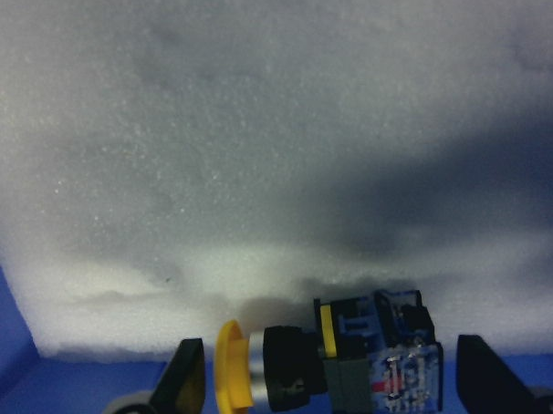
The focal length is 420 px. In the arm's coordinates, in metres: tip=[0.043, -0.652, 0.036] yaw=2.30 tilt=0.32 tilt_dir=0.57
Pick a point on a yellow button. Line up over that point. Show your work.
Yellow button: pixel (328, 359)
Spot straight below the gripper: (327, 348)
Error right in the image ≈ -0.001 m
Error up in the image ≈ 0.010 m (measured in the arm's xy plane; from this camera angle, the point appears below the landing spot)
Image right, in the arm's axes = (cos(yaw), sin(yaw)) = (cos(2.30), sin(2.30)) = (-0.666, 0.746)
Image up, in the arm's axes = (-sin(yaw), cos(yaw)) = (-0.746, -0.666)
Move = error right × image right + error up × image up = -0.001 × (-0.666, 0.746) + 0.010 × (-0.746, -0.666) = (-0.007, -0.007) m
New position = tip + move = (0.043, -0.652) + (-0.007, -0.007) = (0.036, -0.659) m
Length of the move = √((-0.007)² + (-0.007)²) = 0.010 m
Lined up to begin with (within 0.02 m)? 0.010 < 0.02, so yes
